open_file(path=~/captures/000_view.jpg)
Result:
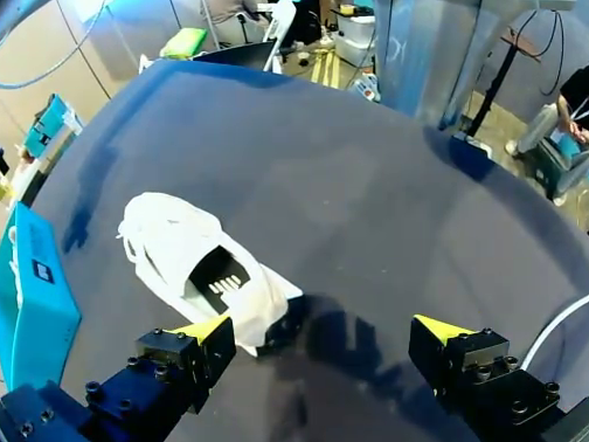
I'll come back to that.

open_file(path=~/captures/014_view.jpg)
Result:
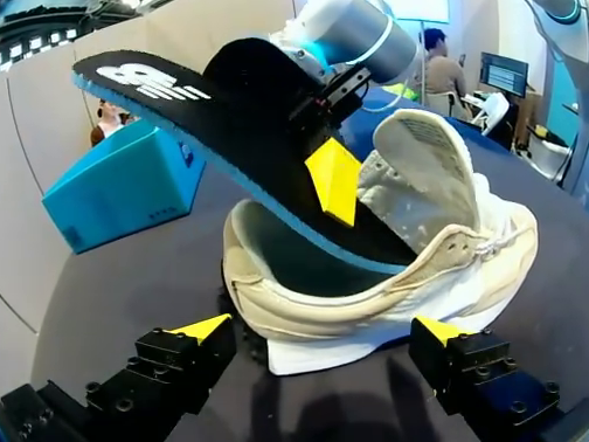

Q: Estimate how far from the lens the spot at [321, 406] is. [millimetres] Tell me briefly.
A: 141mm, roughly.
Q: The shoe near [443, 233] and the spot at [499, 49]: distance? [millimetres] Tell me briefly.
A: Roughly 3077mm in a straight line.
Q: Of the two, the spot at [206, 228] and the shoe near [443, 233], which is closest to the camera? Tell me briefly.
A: The shoe near [443, 233] is nearer the lens.
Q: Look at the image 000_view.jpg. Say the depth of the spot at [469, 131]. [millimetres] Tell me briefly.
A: About 1025mm.
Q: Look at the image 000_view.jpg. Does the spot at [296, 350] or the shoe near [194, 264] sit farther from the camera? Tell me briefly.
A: The more distant is the spot at [296, 350].
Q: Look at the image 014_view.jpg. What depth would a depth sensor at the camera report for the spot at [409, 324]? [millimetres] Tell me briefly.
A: Around 132mm.
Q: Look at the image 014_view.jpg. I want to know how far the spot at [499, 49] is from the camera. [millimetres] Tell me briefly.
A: Estimated at 1441mm.
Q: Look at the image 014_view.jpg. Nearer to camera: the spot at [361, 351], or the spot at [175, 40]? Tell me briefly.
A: The spot at [361, 351] sits closer.
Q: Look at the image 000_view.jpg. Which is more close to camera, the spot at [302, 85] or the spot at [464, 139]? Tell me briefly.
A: The nearer one is the spot at [302, 85].
